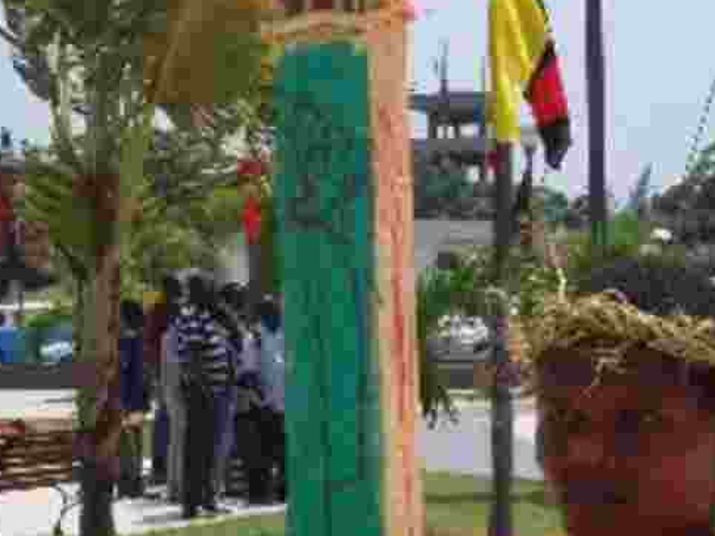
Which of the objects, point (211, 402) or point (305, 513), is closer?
point (305, 513)

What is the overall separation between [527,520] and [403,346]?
13520 millimetres

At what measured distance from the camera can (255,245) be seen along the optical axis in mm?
16203

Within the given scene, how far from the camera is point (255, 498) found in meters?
16.1

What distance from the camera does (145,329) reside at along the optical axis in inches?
651

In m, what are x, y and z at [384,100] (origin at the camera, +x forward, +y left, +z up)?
(1.96, -0.02, 0.15)

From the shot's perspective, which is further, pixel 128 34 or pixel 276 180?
pixel 128 34

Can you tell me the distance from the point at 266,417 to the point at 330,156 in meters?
14.2

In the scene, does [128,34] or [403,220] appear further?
[128,34]

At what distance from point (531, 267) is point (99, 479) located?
28.1 feet

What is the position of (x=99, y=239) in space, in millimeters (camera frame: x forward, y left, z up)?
(10878, 1294, 144)

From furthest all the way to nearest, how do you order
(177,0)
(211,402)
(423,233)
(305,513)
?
(423,233), (211,402), (177,0), (305,513)

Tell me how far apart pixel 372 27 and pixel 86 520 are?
9065 mm

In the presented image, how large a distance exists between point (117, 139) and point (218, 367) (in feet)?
12.7

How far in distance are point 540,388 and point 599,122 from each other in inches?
711

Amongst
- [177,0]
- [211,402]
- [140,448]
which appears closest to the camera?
[177,0]

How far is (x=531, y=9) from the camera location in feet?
39.2

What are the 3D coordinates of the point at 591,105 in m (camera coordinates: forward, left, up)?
(20.12, -2.18, 1.51)

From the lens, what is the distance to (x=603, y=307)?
2187 millimetres

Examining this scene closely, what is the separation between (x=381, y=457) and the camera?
1896mm

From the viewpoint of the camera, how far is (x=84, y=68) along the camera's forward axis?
36.0 ft

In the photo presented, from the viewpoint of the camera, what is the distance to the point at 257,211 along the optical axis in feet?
44.1

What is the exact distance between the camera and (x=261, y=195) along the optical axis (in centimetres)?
1213
